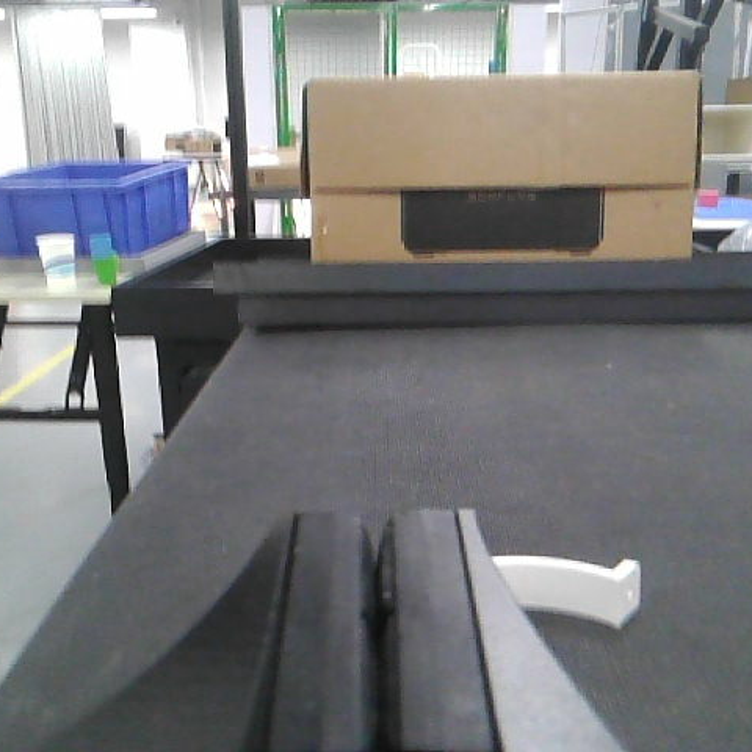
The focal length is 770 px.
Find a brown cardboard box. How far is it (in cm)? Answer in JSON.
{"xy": [489, 140], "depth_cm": 90.3}
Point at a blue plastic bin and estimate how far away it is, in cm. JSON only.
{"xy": [133, 202], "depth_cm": 148.6}
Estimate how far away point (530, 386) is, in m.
0.73
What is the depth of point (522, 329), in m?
0.91
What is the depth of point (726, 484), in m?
0.53
